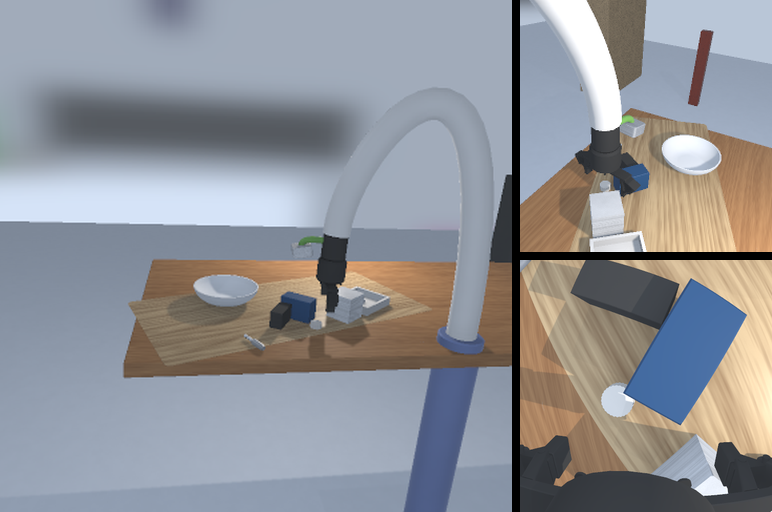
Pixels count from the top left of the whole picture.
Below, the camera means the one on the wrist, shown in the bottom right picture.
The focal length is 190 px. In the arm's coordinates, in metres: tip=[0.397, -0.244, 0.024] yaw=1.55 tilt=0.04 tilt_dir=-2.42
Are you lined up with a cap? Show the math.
Cap: at (616, 400)
Spot straight below the gripper: (647, 424)
Offset right in the picture ~ -0.022 m
Offset up in the picture ~ 0.024 m
Picture right, in the arm's axes = (cos(yaw), sin(yaw)) = (cos(1.55), sin(1.55)) = (0.021, 1.000)
Picture up, in the arm's axes = (-sin(yaw), cos(yaw)) = (-1.000, 0.021)
Move = offset right * picture right + offset up * picture up = -0.022 * (0.021, 1.000) + 0.024 * (-1.000, 0.021) = (-0.024, -0.021) m
New position = tip + move = (0.397, -0.244) + (-0.024, -0.021) = (0.373, -0.265) m
Distance to move = sqrt((-0.024)**2 + (-0.021)**2) = 0.032 m
Lined up (within 0.02 m)? 0.032 >= 0.02, so no
